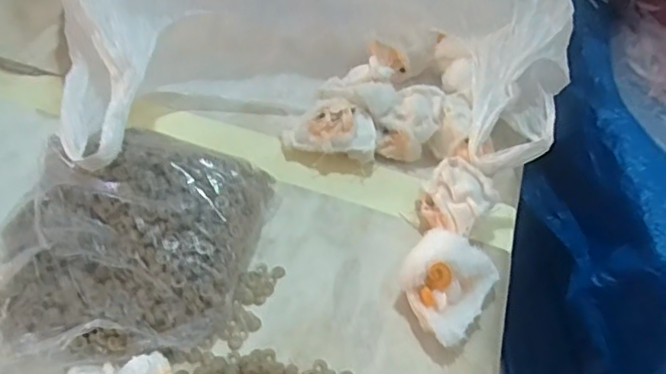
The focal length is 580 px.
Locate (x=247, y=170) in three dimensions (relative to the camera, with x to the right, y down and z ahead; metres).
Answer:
(-0.062, -0.012, 0.419)

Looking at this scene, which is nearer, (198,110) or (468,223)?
(468,223)

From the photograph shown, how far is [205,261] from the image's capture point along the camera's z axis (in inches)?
14.20

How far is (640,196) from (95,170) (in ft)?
2.02

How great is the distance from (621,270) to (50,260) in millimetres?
625

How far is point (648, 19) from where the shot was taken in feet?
2.79

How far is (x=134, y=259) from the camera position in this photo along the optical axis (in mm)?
356

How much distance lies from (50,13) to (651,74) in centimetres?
75.9

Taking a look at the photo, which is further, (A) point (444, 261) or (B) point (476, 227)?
(B) point (476, 227)

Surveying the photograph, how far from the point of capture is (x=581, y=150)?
820 millimetres

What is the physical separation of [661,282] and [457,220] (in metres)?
0.39

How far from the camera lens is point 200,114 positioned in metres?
0.49

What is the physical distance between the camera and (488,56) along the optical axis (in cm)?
47.5

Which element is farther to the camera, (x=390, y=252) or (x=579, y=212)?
(x=579, y=212)

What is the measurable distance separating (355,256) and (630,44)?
0.66m

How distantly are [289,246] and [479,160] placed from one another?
0.15 metres

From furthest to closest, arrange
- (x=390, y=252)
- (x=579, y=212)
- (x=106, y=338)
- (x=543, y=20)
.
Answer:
(x=579, y=212) → (x=543, y=20) → (x=390, y=252) → (x=106, y=338)

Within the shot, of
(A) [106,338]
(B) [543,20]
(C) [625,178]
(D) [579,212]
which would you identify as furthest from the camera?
(D) [579,212]

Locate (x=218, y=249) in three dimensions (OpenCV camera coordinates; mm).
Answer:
(-72, 39, 365)

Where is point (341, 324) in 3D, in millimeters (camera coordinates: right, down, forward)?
(5, 87, 369)

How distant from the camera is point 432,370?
0.35 meters

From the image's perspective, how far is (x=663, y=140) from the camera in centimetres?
73.2

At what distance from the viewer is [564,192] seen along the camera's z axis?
876mm
